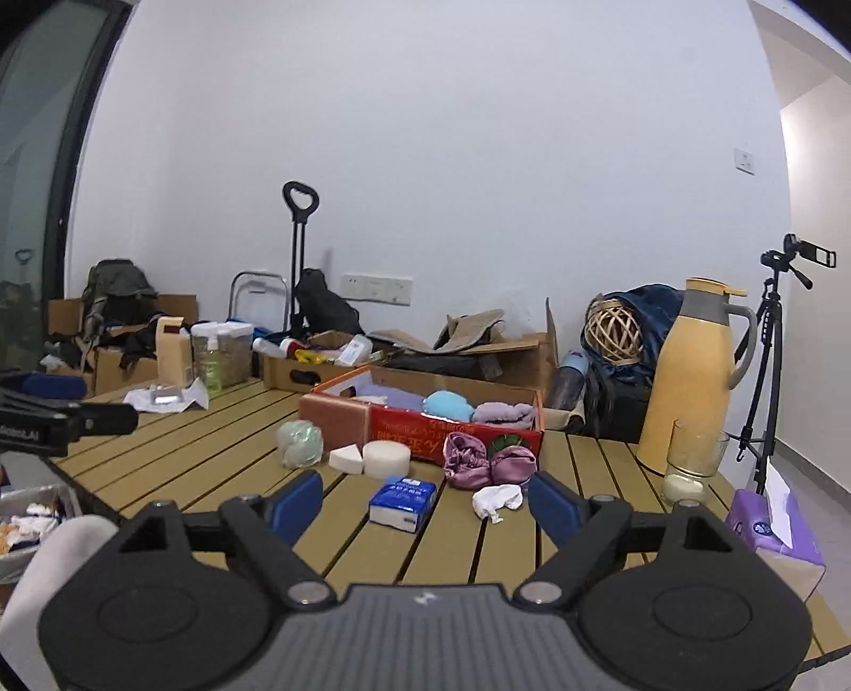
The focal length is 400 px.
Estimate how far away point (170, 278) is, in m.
1.50
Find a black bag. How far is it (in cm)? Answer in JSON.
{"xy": [323, 308], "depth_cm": 111.3}
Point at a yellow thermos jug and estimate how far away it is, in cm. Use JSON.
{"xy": [695, 377], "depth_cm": 47.4}
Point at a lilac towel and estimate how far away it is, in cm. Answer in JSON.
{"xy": [518, 416], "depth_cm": 62.8}
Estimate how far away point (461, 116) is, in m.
1.11
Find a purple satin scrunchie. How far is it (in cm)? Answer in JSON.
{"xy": [468, 469], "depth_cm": 45.8}
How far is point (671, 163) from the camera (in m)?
0.97
